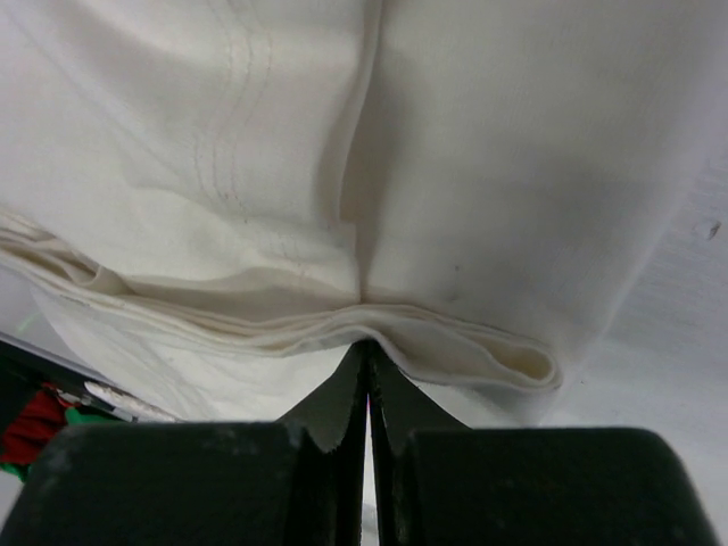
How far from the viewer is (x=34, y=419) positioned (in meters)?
0.589

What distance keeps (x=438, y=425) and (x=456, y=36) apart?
2.49 inches

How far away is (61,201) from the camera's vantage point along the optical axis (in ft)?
0.376

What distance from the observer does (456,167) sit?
0.083 meters

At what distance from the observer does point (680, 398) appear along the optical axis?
0.118 metres

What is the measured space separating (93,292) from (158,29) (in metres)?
0.097

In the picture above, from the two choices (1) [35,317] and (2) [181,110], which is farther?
(1) [35,317]

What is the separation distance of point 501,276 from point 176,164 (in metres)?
0.071

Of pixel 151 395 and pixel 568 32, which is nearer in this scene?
pixel 568 32

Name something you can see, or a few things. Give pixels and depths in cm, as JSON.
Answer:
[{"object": "layered hem", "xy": [455, 341], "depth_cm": 11.6}]

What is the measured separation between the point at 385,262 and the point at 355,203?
0.018m

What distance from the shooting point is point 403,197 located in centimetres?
9.2

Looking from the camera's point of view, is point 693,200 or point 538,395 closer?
point 693,200

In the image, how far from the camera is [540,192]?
0.264 feet

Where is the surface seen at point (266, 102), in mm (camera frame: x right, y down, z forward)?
(-17, -29, 72)

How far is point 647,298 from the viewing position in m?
0.093

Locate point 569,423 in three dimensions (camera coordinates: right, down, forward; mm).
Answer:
(67, 49, 151)

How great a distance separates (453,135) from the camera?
78 mm
